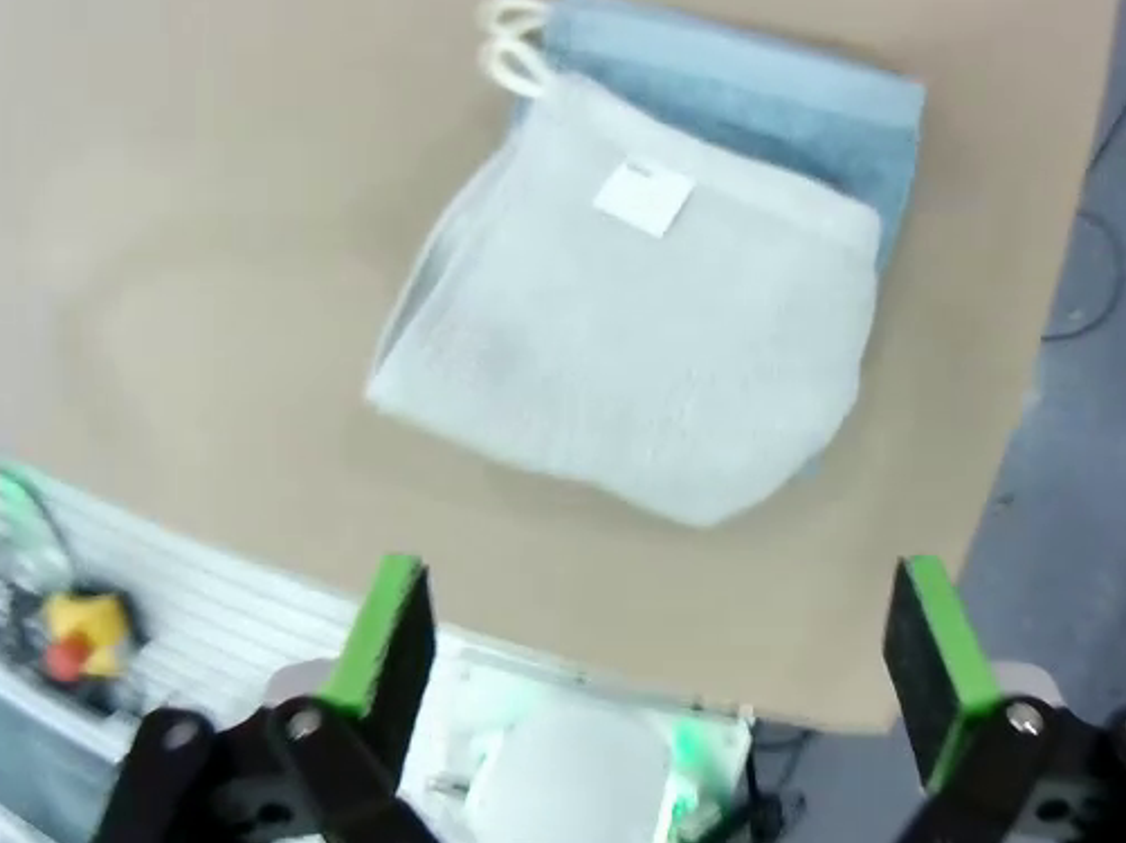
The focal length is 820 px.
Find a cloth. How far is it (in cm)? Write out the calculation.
Location: (675, 372)
Edge pixels: (439, 224), (849, 407)
Size in pixels = √((849 − 439)² + (407 − 224)²) = 449 px
Real size ≈ 17.9 cm
Depth = focal length × real size ÷ size in pixels = 820 × 17.9 ÷ 449 = 32.7 cm
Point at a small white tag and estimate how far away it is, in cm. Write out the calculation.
Location: (646, 196)
Edge pixels: (610, 177), (678, 211)
Size in pixels = √((678 − 610)² + (211 − 177)²) = 76 px
Real size ≈ 3.1 cm
Depth = focal length × real size ÷ size in pixels = 820 × 3.1 ÷ 76 = 33.4 cm
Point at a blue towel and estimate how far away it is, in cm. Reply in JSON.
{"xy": [834, 120], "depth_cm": 32.2}
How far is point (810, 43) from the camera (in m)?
0.337
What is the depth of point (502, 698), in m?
0.597
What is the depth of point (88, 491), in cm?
46.2
